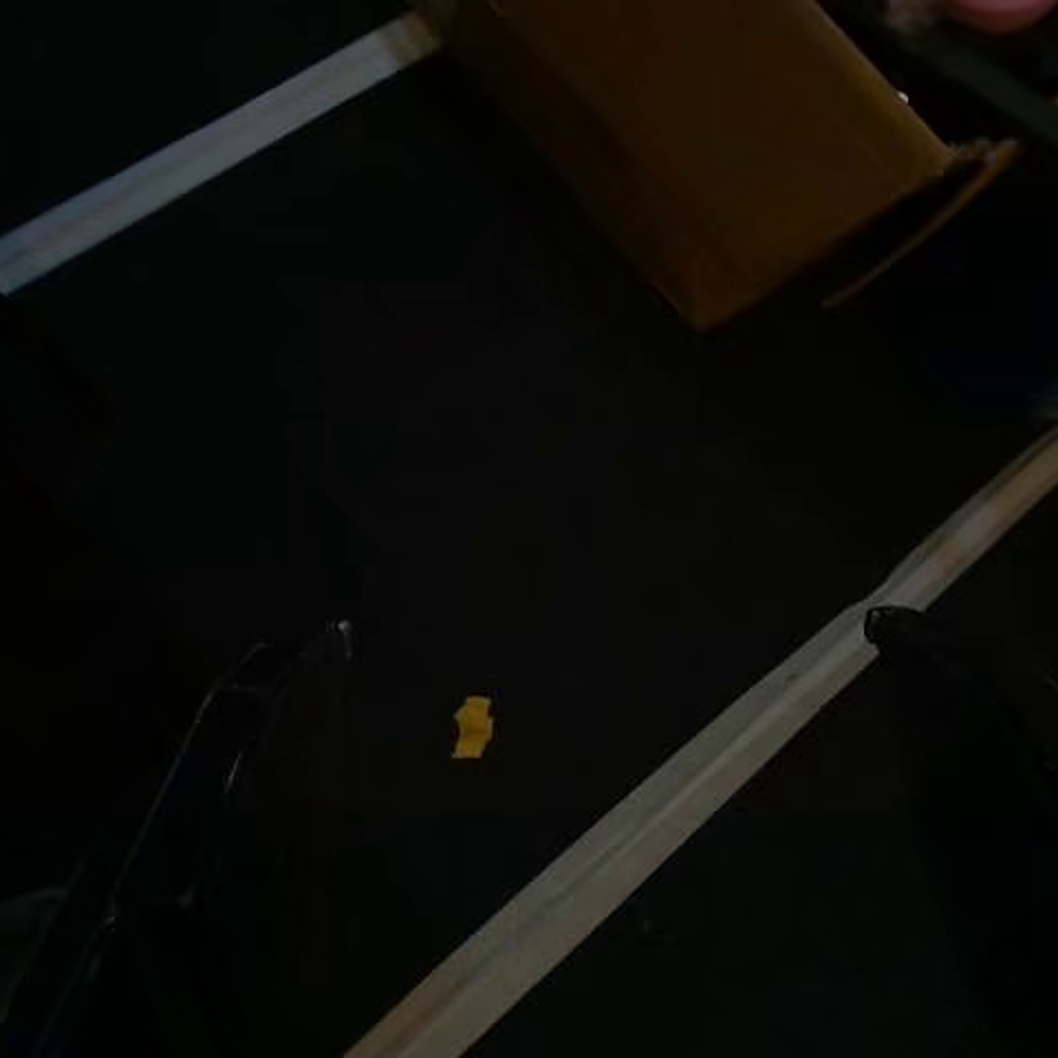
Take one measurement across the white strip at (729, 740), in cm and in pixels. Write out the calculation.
Real span ≈ 4.5 cm
Edge pixels: (712, 721), (757, 769)
Span in the image = √((757 − 712)² + (769 − 721)²) = 66 px
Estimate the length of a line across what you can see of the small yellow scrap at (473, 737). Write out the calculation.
Real span ≈ 3.8 cm
Edge pixels: (472, 760), (475, 698)
Span in the image = √((475 − 472)² + (760 − 698)²) = 62 px
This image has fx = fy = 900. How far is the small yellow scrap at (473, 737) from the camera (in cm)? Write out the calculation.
Depth = focal length × real span ÷ span in the image = 900 × 3.8 ÷ 62 = 55.2 cm
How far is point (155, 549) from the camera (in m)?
0.52
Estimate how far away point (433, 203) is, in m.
0.60
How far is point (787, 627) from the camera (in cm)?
61.9
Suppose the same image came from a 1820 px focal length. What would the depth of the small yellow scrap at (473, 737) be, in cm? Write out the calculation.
Depth = focal length × real span ÷ span in the image = 1820 × 3.8 ÷ 62 = 111.5 cm
